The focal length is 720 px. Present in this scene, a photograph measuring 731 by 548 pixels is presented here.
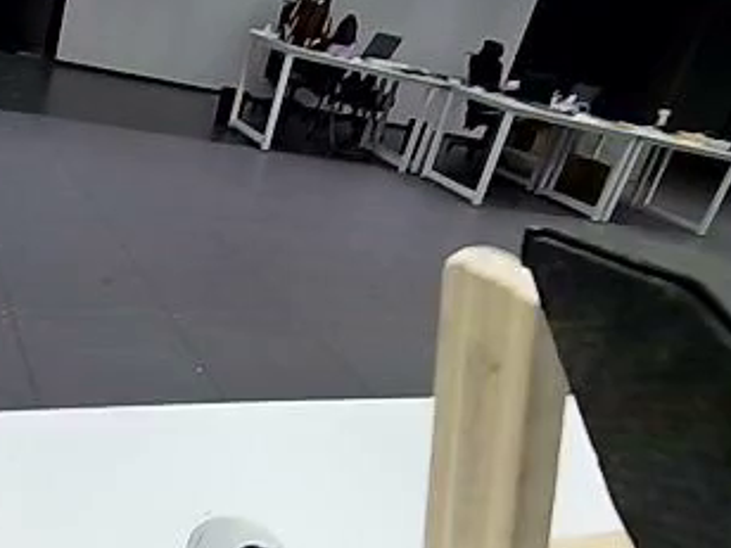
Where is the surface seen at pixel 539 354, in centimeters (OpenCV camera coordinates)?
(3.4, 1.6, 15.2)

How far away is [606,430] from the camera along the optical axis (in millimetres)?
91

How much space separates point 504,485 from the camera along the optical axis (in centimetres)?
16.4

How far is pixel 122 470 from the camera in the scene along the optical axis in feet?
1.389

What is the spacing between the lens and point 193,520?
409 mm

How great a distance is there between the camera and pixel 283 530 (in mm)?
431

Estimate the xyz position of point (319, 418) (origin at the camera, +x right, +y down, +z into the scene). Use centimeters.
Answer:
(-3.7, 11.0, 55.5)

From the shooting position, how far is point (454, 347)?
16.2 centimetres

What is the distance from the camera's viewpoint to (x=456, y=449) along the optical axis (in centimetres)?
16.7

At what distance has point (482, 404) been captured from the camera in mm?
160

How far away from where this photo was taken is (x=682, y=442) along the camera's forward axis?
0.079m
